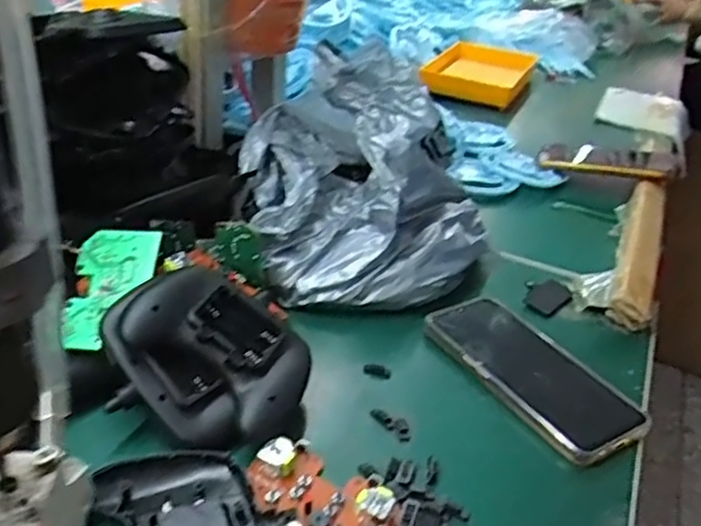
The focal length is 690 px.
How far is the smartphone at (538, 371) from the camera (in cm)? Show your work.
Edge pixels: (451, 305), (621, 448)
Real span across the line of sight: about 16.0 cm
Span in the image = sqrt((621 - 451)^2 + (448 - 305)^2) = 222 px
Distance from the camera = focal length * real span / span in the image = 690 * 16.0 / 222 = 49.7 cm
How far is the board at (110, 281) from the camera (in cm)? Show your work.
Edge pixels: (124, 229), (94, 350)
Real span across the line of sight: about 8.6 cm
Span in the image = sqrt((124 - 94)^2 + (350 - 229)^2) = 125 px
Distance from the camera = focal length * real span / span in the image = 690 * 8.6 / 125 = 47.5 cm
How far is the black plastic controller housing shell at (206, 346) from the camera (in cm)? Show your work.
Edge pixels: (136, 287), (281, 433)
Real span across the line of sight: about 13.1 cm
Span in the image = sqrt((281 - 136)^2 + (433 - 287)^2) = 206 px
Distance from the camera = focal length * real span / span in the image = 690 * 13.1 / 206 = 43.9 cm
